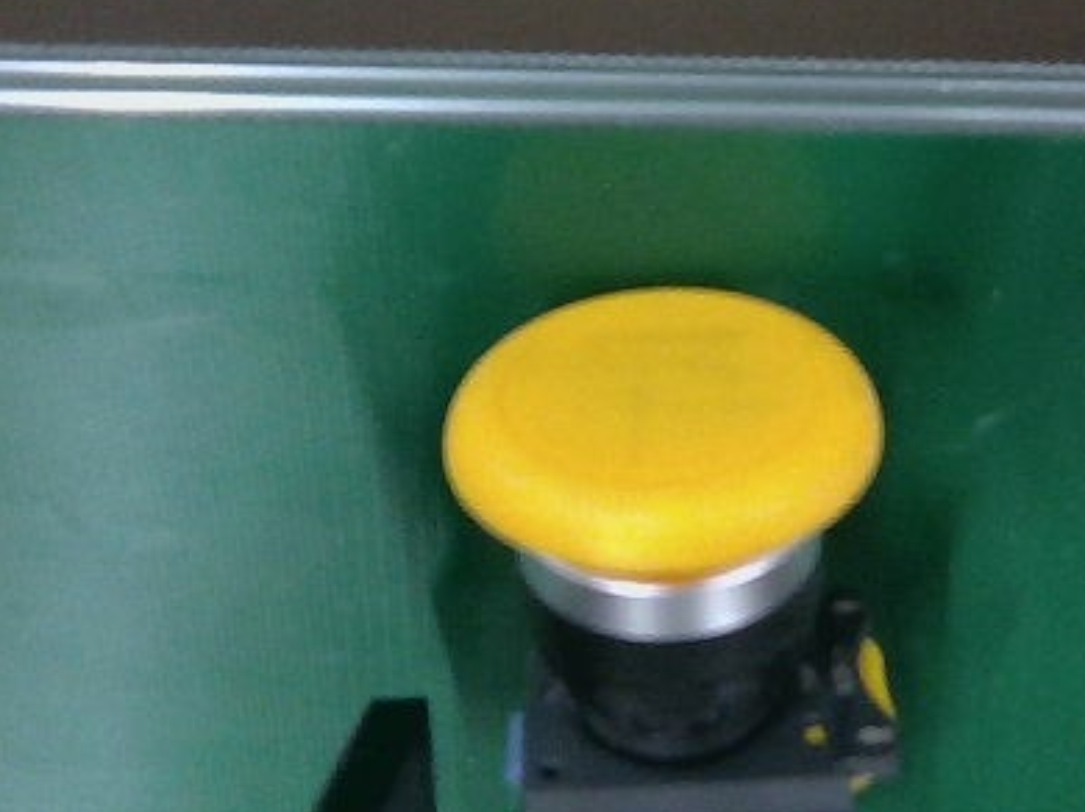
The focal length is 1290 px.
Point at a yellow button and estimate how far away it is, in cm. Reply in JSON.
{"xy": [669, 432], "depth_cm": 12.5}
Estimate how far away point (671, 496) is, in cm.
12.0
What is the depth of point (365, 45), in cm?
19.4
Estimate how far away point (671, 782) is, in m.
0.131
